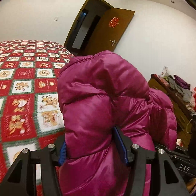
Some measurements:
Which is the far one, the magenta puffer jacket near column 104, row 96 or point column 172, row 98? Point column 172, row 98 is farther.
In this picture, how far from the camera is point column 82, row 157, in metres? The camera is 0.086 m from point column 82, row 157.
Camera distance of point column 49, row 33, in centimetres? 149.7 cm from the camera.
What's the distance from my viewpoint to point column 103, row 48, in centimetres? That's 219.7 cm.
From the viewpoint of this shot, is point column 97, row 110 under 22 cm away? Yep
